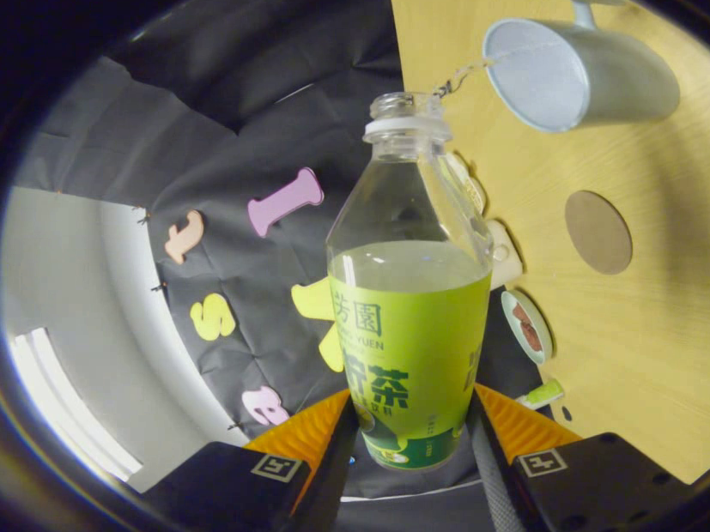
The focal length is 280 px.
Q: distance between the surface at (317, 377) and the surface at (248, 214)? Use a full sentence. The 3D distance between the surface at (317, 377) and the surface at (248, 214) comes to 68.0 centimetres.
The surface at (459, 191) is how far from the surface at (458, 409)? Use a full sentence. Between the surface at (458, 409) and the surface at (459, 191), the distance is 10.0 centimetres.
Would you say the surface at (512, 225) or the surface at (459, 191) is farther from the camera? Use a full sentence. Comparing the surface at (459, 191) and the surface at (512, 225), the more distant object is the surface at (512, 225).
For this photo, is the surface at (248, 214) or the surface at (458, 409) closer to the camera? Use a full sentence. In the comparison between the surface at (248, 214) and the surface at (458, 409), the closer to the camera is the surface at (458, 409).
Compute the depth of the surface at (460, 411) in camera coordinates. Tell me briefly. The depth at the surface at (460, 411) is 9.9 centimetres.
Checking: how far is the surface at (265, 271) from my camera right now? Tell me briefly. The surface at (265, 271) sits 90.6 centimetres from the camera.
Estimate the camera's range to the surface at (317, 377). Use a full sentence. In this image, the depth of the surface at (317, 377) is roughly 86.9 centimetres.
